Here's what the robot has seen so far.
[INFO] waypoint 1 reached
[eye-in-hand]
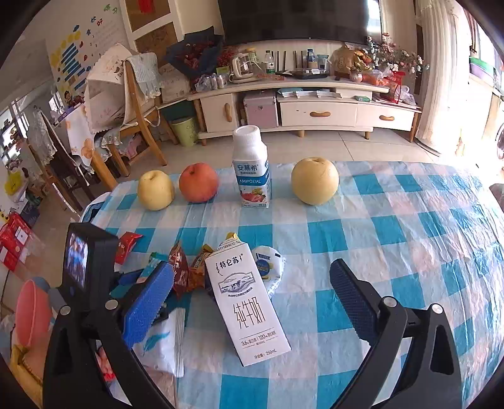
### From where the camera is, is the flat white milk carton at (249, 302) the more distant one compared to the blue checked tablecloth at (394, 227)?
no

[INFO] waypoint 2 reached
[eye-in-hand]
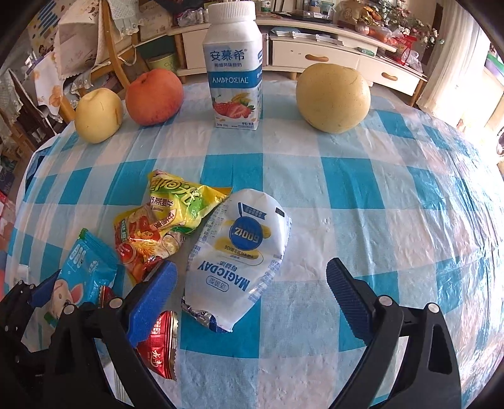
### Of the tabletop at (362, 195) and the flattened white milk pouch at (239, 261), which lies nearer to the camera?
the flattened white milk pouch

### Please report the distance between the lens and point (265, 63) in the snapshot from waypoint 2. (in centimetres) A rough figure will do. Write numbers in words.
ninety-five centimetres

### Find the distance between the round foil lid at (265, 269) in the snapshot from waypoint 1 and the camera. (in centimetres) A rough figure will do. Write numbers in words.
twenty-three centimetres

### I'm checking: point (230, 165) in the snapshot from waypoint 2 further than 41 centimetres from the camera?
no

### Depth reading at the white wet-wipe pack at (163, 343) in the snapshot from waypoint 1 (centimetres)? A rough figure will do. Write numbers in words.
eighteen centimetres

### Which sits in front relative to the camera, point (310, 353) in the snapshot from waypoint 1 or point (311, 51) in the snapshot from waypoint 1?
point (310, 353) in the snapshot from waypoint 1

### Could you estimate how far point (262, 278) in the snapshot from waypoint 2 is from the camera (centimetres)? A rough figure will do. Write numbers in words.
eleven centimetres

